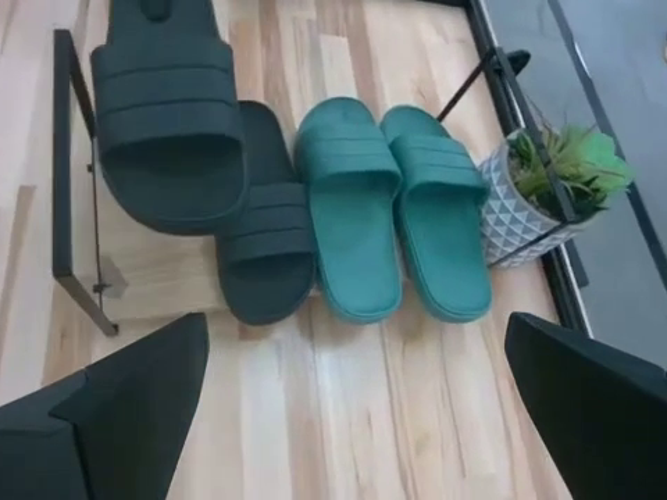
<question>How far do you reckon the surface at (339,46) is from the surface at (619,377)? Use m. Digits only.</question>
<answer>0.671</answer>
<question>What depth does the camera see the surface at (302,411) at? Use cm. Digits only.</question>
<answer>45.1</answer>
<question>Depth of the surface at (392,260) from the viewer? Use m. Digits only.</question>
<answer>0.461</answer>
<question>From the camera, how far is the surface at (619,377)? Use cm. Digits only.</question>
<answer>7.4</answer>
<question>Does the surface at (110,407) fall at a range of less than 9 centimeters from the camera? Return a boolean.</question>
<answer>true</answer>
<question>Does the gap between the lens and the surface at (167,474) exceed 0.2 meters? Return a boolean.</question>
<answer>false</answer>
